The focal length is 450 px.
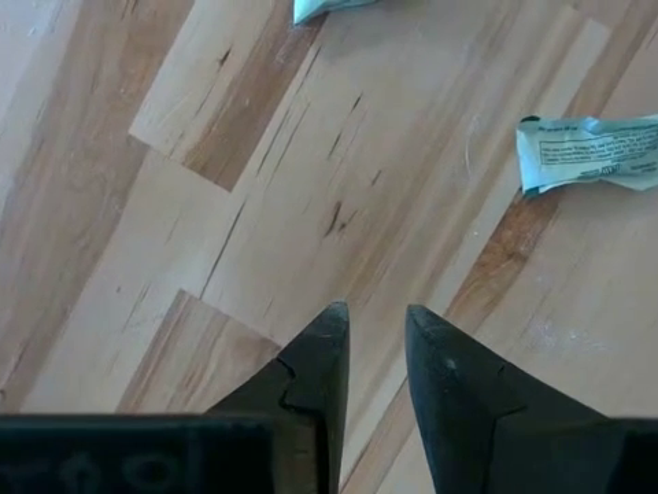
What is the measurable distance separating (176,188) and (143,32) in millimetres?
57

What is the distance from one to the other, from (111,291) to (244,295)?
51 mm

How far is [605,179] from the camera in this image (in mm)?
144

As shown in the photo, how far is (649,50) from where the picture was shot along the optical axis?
149 mm

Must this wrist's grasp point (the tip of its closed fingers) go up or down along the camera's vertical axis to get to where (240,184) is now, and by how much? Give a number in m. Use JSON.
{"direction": "up", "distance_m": 0.043}

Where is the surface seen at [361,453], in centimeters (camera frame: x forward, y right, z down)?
(16.5, 1.2, 7.7)

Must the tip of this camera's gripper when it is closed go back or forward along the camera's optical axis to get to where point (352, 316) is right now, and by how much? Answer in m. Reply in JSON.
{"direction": "forward", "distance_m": 0.053}

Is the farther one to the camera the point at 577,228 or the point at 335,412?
the point at 577,228

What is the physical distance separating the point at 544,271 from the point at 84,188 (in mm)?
171

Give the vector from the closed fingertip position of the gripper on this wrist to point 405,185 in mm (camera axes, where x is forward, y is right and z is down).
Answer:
(49, 14, -42)

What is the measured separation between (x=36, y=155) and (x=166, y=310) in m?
0.075

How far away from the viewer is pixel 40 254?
0.555 feet

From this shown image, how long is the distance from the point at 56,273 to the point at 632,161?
0.683 feet

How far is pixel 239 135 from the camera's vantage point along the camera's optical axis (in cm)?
16.1

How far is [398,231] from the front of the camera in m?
0.159

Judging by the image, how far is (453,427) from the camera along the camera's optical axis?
76mm

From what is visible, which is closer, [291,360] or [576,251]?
[291,360]

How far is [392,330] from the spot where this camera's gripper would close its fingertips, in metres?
0.054

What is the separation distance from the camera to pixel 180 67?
0.161 metres

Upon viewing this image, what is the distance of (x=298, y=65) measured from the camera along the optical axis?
0.158 metres

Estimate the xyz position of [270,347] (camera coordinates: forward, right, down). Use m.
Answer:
(0.165, -0.021, 0.037)

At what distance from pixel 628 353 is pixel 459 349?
0.114 meters

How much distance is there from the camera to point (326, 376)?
70 millimetres

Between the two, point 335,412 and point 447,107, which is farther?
point 447,107

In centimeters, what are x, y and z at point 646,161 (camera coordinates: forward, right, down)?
(14.4, 10.6, -2.9)
